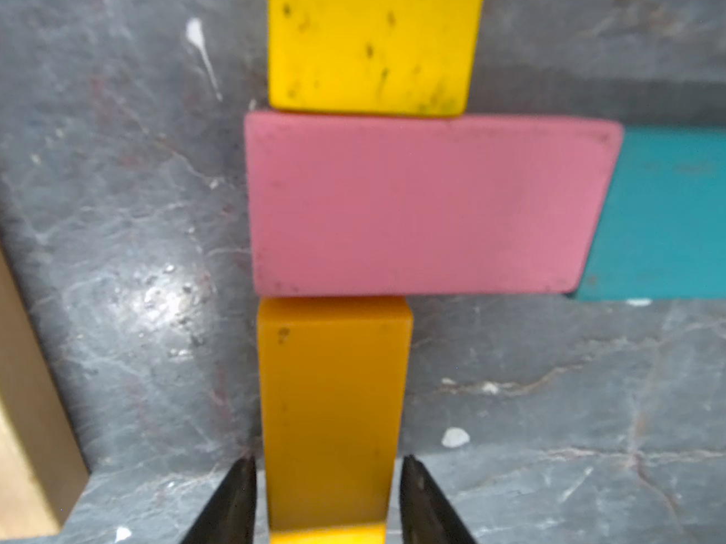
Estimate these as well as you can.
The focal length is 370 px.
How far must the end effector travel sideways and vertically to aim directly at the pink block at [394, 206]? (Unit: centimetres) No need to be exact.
right by 1 and up by 7
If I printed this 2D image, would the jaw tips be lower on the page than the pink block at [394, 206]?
yes
